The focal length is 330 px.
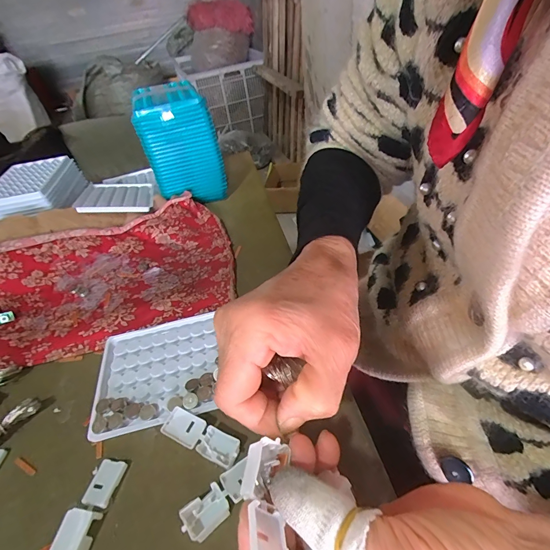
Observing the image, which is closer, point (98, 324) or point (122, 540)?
point (122, 540)

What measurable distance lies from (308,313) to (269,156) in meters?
2.29

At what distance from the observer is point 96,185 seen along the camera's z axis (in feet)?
1.67

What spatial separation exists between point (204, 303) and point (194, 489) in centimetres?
16.0

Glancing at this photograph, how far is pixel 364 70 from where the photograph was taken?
0.26 metres

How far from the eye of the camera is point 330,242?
0.692 feet

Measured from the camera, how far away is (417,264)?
25.4 cm

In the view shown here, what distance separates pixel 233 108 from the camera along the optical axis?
101.08 inches

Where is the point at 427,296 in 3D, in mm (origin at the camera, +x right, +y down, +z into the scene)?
(102, 14, 221)

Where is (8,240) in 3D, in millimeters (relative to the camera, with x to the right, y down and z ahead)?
(-298, -39, 367)

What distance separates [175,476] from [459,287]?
22.3 centimetres

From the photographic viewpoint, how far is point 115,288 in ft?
1.18

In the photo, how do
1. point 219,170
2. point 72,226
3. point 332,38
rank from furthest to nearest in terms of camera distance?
point 332,38 → point 219,170 → point 72,226

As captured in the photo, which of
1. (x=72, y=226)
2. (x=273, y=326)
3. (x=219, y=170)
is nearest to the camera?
(x=273, y=326)

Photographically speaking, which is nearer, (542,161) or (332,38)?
(542,161)

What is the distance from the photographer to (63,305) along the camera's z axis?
349mm

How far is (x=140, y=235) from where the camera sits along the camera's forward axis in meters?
0.42

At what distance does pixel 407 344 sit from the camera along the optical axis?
0.916ft

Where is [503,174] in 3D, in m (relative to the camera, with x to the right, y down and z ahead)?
(0.091, -0.040, 0.131)

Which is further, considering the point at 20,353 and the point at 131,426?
the point at 20,353

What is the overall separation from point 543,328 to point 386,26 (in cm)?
22.3

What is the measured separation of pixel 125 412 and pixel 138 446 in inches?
1.01

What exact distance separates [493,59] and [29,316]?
423 millimetres
